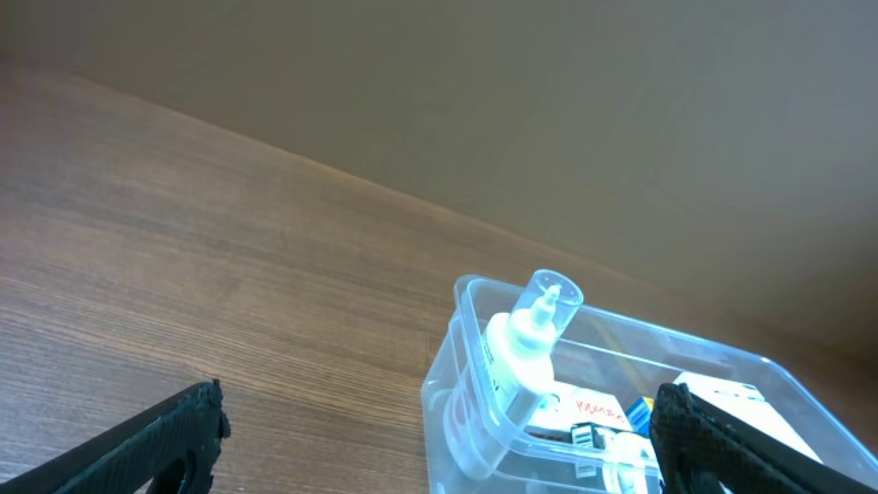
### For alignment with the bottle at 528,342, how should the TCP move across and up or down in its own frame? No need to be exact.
To center the bottle at 528,342 on the tool axis, the gripper moves 2 inches to the right and 3 inches down.

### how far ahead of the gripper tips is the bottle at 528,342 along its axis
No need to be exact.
About 5 inches.

